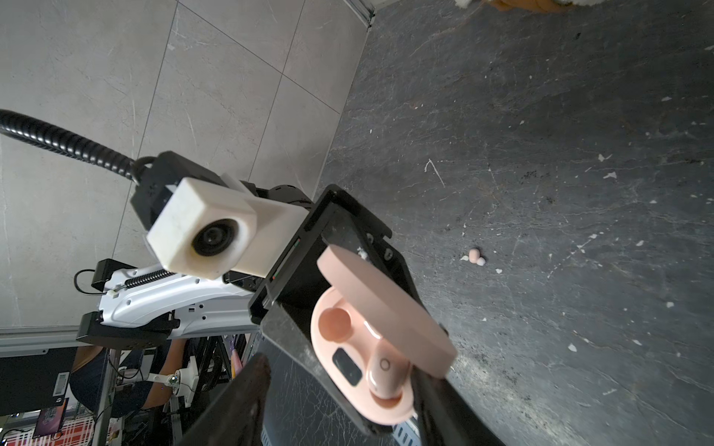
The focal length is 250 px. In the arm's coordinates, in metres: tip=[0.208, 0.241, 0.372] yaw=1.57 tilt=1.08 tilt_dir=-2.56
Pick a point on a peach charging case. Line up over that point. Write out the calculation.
Peach charging case: at (385, 313)
Spot straight below the gripper: (364, 361)
Offset right in the picture ≈ 0.026 m
Offset up in the picture ≈ 0.017 m
Picture right, in the arm's axes = (cos(yaw), sin(yaw)) = (cos(1.57), sin(1.57)) = (0.001, 1.000)
Picture up, in the arm's axes = (-sin(yaw), cos(yaw)) = (-1.000, 0.001)
Move = offset right * picture right + offset up * picture up = 0.026 * (0.001, 1.000) + 0.017 * (-1.000, 0.001) = (-0.017, 0.026) m
Target = tip + move = (0.208, 0.241) + (-0.017, 0.026) = (0.191, 0.267) m
Length of the move = sqrt((-0.017)^2 + 0.026^2) = 0.031 m
Lined up before the move (within 0.02 m)? 0.031 >= 0.02, so no
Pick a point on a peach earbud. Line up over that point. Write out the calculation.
Peach earbud: at (388, 366)
Spot straight below the gripper: (364, 361)
Offset right in the picture ≈ 0.011 m
Offset up in the picture ≈ 0.000 m
Picture right, in the arm's axes = (cos(yaw), sin(yaw)) = (cos(1.57), sin(1.57)) = (0.001, 1.000)
Picture up, in the arm's axes = (-sin(yaw), cos(yaw)) = (-1.000, 0.001)
Move = offset right * picture right + offset up * picture up = 0.011 * (0.001, 1.000) + 0.000 * (-1.000, 0.001) = (0.000, 0.011) m
Target = tip + move = (0.208, 0.241) + (0.000, 0.011) = (0.208, 0.252) m
Length of the move = sqrt(0.000^2 + 0.011^2) = 0.011 m
Lined up before the move (within 0.02 m)? 0.011 < 0.02, so yes
